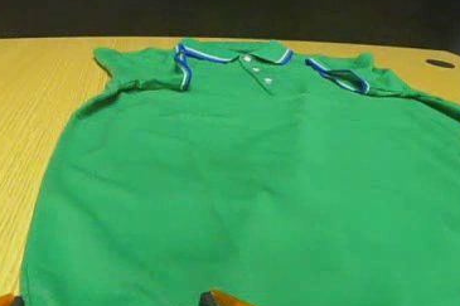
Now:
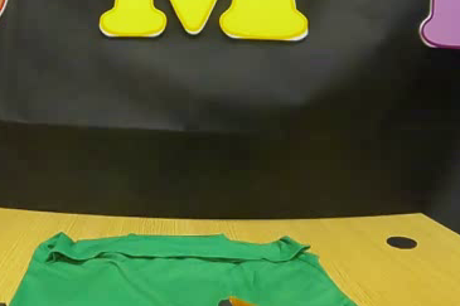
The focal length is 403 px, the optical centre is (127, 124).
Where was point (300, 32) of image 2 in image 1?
out of view
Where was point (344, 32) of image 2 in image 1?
out of view
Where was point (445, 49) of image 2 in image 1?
out of view
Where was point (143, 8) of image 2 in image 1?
out of view
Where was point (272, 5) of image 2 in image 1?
out of view
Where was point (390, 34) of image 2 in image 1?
out of view
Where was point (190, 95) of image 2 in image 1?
out of view
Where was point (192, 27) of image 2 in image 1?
out of view
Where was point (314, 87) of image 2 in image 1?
out of view
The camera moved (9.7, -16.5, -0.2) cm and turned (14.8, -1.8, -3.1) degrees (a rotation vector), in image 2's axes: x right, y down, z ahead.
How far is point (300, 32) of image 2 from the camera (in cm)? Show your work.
Match in image 1: out of view, so can't triangulate
Depth ~ 59.3 cm
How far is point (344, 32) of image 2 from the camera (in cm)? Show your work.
Match in image 1: out of view, so can't triangulate
Depth ~ 57.7 cm
